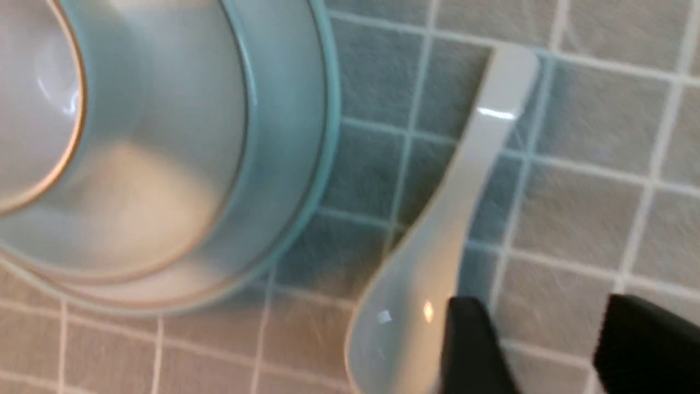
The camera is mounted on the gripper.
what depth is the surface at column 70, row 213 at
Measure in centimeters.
About 18.6 cm
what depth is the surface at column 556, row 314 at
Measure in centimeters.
About 20.6 cm
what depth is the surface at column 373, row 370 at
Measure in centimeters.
About 21.5 cm
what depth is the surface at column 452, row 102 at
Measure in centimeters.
About 19.6 cm
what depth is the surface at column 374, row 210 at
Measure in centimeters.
About 20.8 cm
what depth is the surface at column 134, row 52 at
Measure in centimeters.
About 16.2 cm
